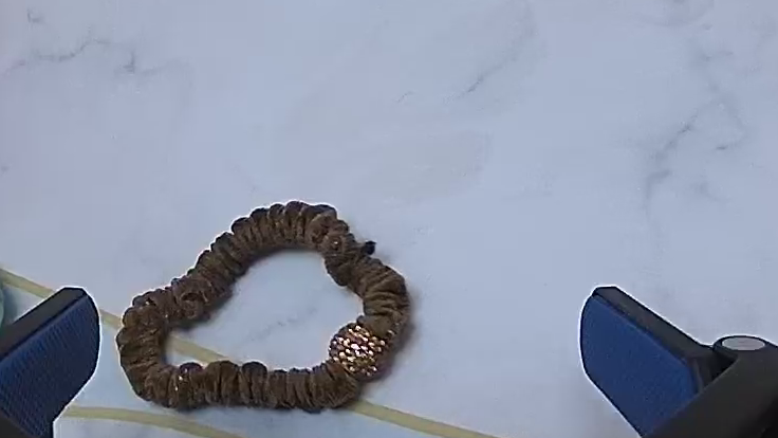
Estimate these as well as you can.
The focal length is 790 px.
(1) is the brown scrunchie over 0.036 meters wide
Solution: yes
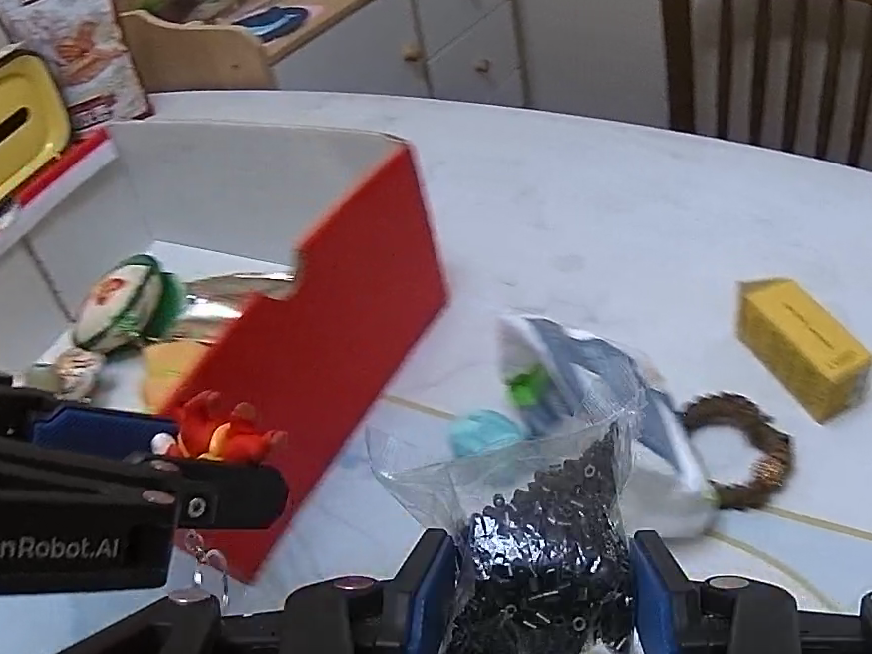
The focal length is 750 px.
(2) is the yellow box over 0.02 meters wide
Solution: yes
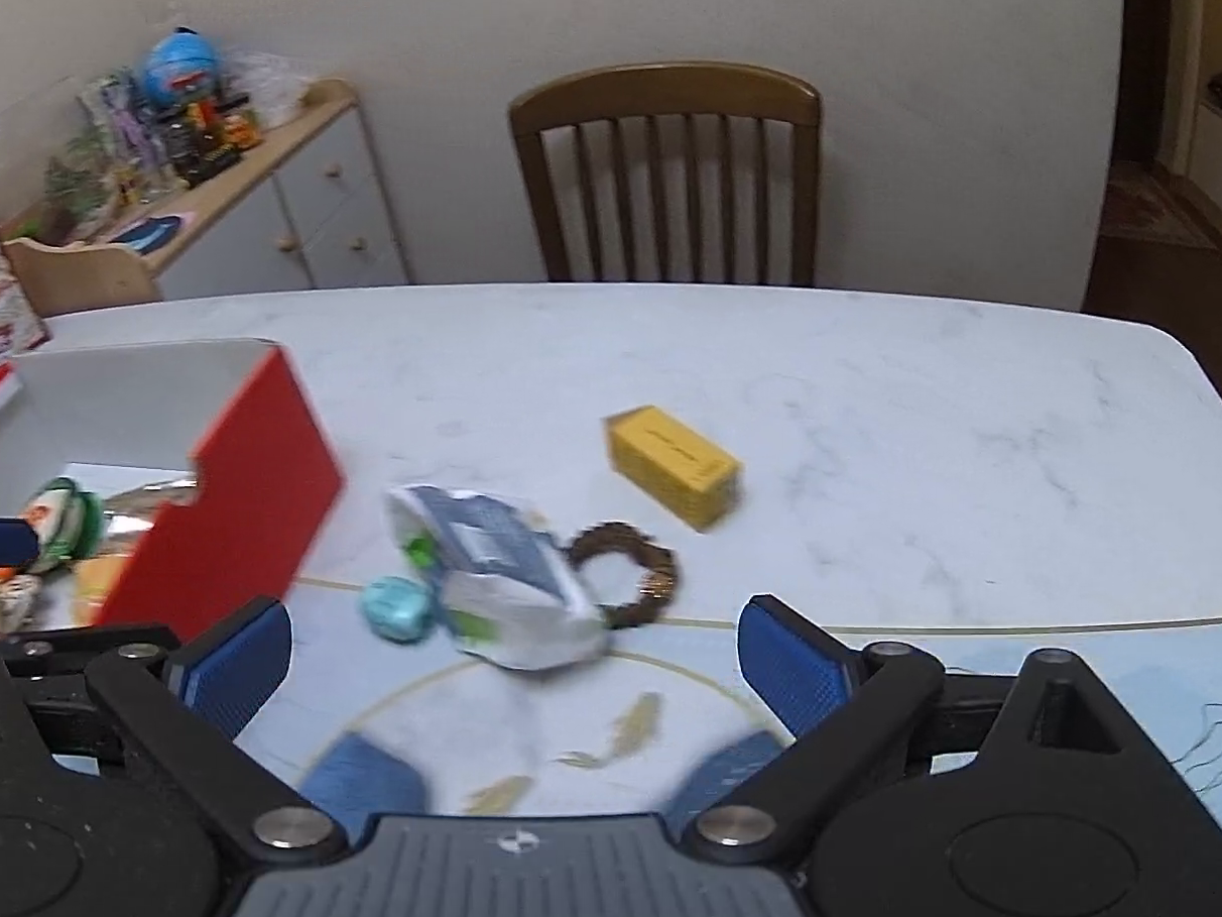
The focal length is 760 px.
(3) is the yellow carton over 0.07 meters wide
Solution: no
